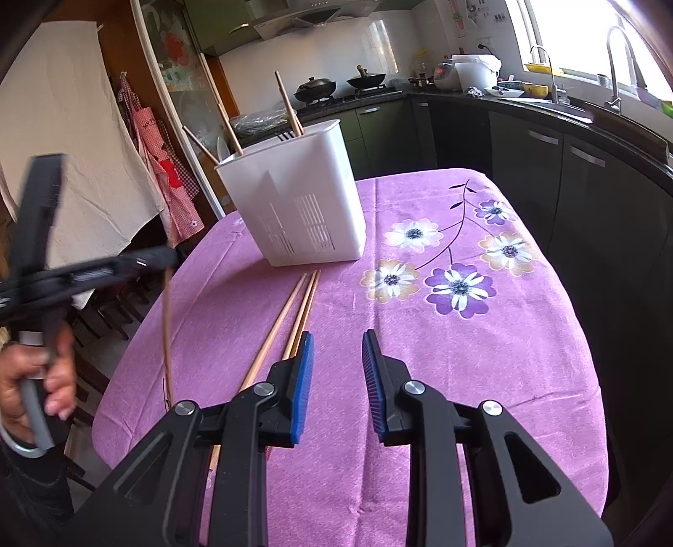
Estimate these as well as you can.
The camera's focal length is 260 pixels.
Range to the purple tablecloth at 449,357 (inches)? 7.4 in
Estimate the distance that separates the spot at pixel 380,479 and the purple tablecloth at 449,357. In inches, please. 4.3 in
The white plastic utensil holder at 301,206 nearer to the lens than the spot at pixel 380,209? yes
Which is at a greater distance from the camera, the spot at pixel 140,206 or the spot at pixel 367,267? the spot at pixel 140,206
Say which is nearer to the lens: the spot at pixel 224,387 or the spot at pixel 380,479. the spot at pixel 380,479
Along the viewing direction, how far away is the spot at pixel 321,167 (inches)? 9.1 in
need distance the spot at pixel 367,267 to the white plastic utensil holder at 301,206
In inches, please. 4.0 in
